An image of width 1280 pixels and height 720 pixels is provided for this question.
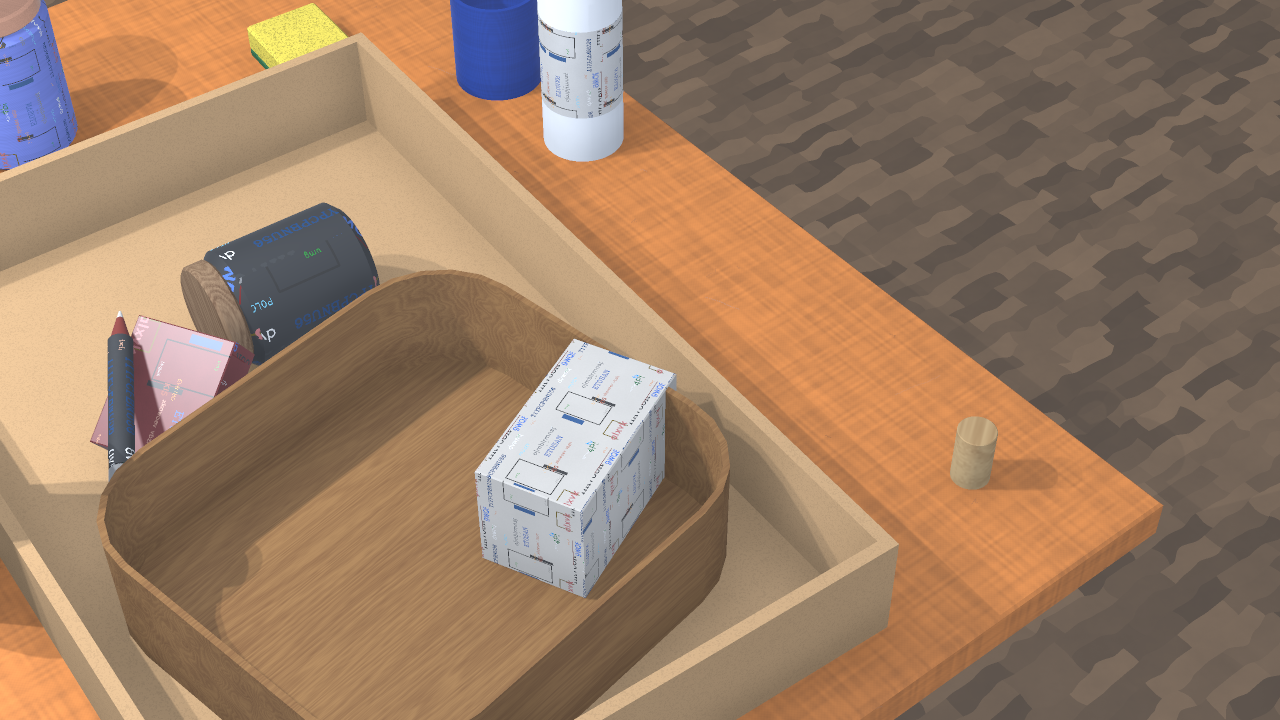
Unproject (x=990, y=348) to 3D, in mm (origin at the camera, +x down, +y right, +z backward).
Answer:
(-14, 417, -2314)

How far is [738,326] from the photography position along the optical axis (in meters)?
1.313

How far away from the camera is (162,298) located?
4.362ft

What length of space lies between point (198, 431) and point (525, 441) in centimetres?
19.6

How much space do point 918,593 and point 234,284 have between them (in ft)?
1.531

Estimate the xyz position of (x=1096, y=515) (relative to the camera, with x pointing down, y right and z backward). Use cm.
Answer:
(9.5, 28.0, -119.3)

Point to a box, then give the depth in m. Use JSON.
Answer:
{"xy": [575, 468], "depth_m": 1.108}

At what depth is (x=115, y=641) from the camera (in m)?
1.123

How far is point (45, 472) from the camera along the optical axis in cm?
121.6

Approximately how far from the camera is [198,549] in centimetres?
116.8

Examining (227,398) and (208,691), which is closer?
(208,691)

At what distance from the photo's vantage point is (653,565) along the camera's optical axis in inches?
41.97

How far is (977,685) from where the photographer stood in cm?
196.7

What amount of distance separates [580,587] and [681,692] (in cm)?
12.6

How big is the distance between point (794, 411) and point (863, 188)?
1.309 meters

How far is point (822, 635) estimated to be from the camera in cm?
108.9

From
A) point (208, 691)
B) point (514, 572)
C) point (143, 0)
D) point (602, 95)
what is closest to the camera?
point (208, 691)

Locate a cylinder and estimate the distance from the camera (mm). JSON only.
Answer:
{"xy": [973, 452], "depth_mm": 1184}

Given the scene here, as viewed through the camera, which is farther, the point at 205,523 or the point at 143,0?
the point at 143,0
